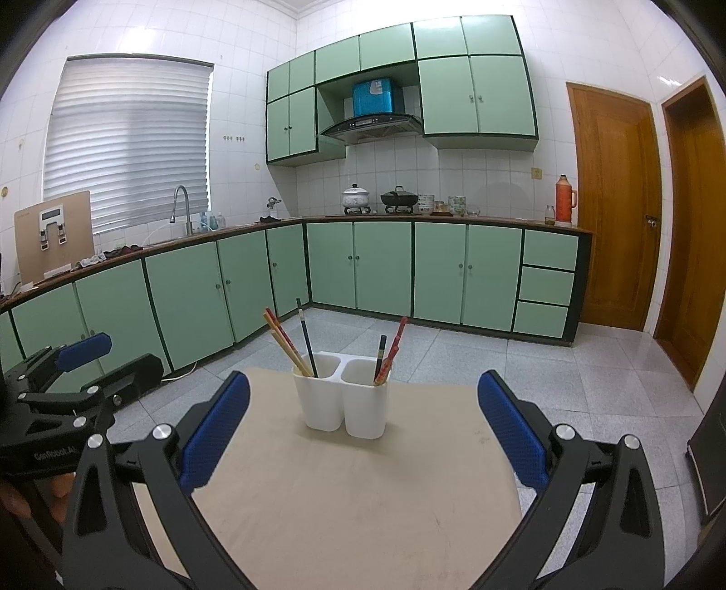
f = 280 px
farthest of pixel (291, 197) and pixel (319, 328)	pixel (291, 197)
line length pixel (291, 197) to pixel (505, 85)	2.27 m
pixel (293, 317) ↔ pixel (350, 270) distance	0.60 m
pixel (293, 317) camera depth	2.23 m
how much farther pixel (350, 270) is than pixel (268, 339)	0.29 m
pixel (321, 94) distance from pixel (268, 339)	2.09 m
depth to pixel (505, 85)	1.24 m
